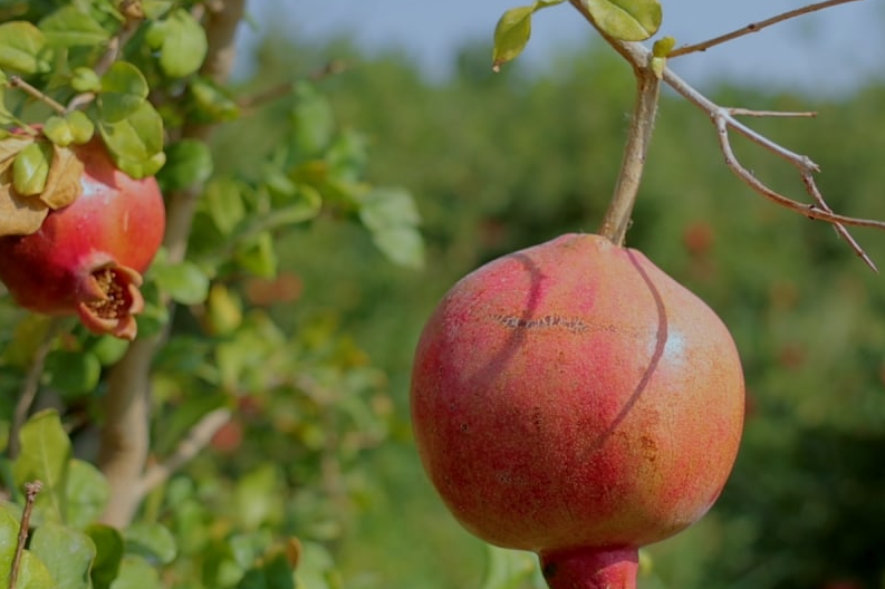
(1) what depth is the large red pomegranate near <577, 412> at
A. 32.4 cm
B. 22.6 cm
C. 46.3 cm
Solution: C. 46.3 cm
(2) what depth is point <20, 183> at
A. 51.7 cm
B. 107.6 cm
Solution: A. 51.7 cm
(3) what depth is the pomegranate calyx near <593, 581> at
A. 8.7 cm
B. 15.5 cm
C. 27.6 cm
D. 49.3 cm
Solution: D. 49.3 cm
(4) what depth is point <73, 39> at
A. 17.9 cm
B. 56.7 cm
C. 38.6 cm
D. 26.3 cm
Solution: B. 56.7 cm
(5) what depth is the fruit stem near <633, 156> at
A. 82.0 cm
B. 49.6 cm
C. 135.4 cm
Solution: B. 49.6 cm
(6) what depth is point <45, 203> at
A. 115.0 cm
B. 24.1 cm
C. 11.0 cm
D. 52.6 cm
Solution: D. 52.6 cm
